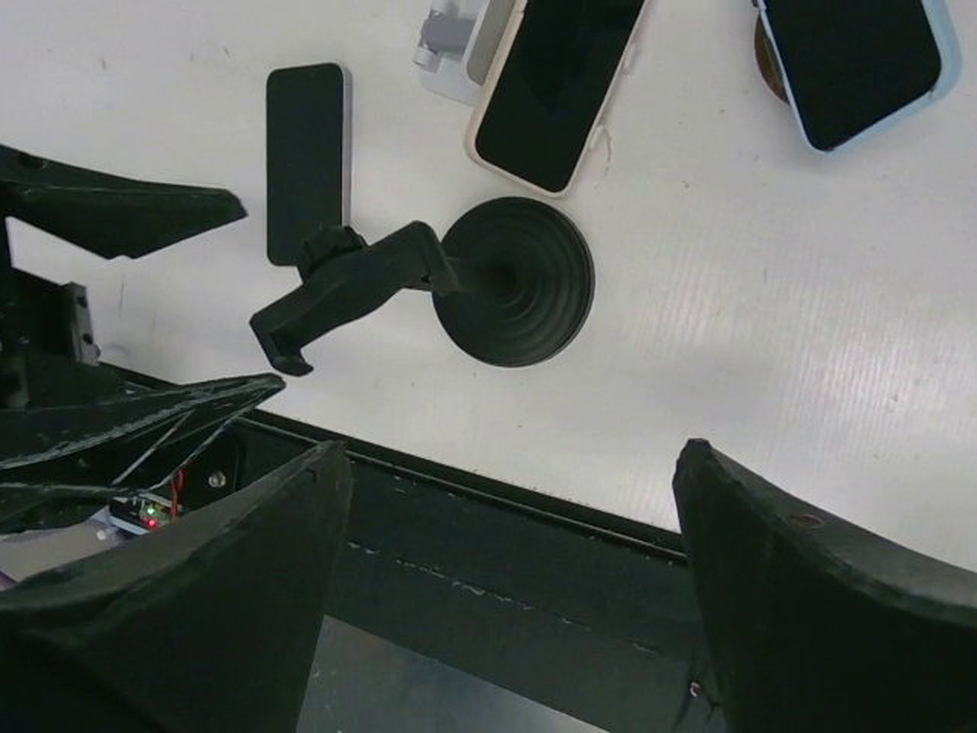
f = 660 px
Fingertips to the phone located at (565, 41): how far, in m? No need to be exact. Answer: 0.31 metres.
